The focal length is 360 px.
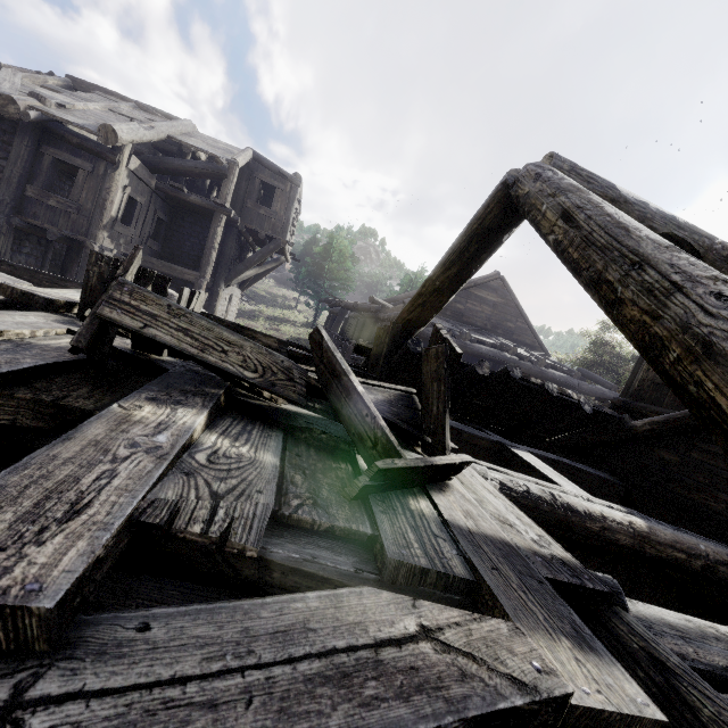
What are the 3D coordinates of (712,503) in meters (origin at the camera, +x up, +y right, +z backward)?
(-1.96, 4.91, -5.12)

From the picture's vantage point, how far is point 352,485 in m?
1.60

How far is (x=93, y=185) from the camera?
10.7m

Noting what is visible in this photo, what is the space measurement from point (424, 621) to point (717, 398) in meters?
1.19

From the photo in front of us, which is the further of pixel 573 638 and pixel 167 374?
pixel 167 374

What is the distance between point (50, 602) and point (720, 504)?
7.18 m

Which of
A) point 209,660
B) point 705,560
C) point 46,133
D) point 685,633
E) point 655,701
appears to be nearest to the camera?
point 209,660

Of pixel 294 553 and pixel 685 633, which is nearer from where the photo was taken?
pixel 294 553

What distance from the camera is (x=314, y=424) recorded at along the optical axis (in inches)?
86.2

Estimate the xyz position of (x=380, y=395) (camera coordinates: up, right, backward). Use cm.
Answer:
(-26, 14, -308)

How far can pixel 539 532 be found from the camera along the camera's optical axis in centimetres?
207

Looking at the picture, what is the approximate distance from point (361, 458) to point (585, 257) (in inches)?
68.6

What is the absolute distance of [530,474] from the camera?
487 centimetres

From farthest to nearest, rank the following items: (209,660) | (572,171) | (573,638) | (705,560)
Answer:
(705,560) → (572,171) → (573,638) → (209,660)

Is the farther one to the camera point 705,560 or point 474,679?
point 705,560

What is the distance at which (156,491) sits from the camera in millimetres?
1106

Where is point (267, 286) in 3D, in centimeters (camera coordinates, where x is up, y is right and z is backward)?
(1305, -1610, -6097)

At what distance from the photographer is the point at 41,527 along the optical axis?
859 mm

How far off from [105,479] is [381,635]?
0.90 meters

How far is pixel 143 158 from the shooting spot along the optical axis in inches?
506

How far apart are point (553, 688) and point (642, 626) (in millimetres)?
1237

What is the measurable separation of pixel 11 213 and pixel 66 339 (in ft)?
39.3

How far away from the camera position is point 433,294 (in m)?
5.05
